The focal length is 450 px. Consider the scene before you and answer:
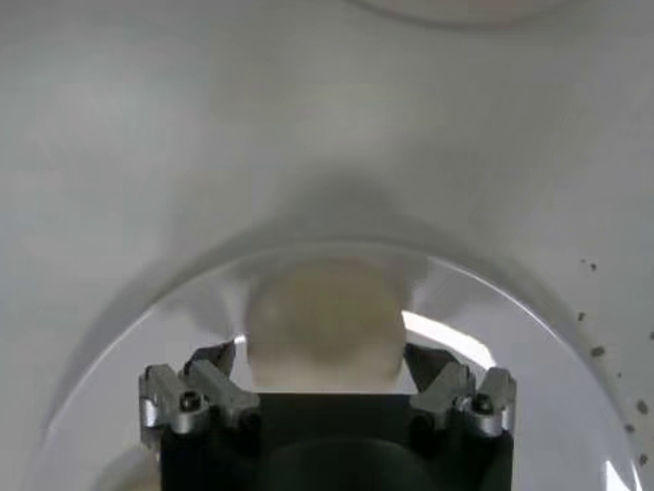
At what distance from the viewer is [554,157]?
27.6cm

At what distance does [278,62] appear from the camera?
265 mm

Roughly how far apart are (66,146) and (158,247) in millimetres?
79

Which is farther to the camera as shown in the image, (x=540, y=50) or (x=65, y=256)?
(x=540, y=50)

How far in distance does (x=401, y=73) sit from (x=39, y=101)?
0.212 metres

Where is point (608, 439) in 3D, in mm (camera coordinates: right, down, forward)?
(150, 103, 245)

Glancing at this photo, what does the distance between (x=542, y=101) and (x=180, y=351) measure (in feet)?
0.842

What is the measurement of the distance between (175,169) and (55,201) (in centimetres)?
7.0

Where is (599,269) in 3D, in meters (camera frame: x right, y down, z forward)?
(0.160, 0.014, 0.272)

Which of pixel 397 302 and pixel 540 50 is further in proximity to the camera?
pixel 540 50

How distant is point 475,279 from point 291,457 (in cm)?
15.0

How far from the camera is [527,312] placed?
243 mm

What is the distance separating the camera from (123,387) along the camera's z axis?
0.220 m

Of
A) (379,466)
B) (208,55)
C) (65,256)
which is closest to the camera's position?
(379,466)

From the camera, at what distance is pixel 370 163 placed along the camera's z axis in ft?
0.866

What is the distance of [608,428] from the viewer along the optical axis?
0.245 meters

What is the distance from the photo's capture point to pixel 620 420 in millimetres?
265

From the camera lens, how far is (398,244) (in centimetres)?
26.0

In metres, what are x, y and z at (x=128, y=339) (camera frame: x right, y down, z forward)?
(-0.100, 0.047, 0.218)

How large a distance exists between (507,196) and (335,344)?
134 millimetres

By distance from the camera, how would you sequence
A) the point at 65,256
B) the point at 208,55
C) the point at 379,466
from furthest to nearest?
1. the point at 208,55
2. the point at 65,256
3. the point at 379,466

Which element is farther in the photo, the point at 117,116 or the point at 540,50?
the point at 540,50

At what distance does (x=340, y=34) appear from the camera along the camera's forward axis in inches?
10.63
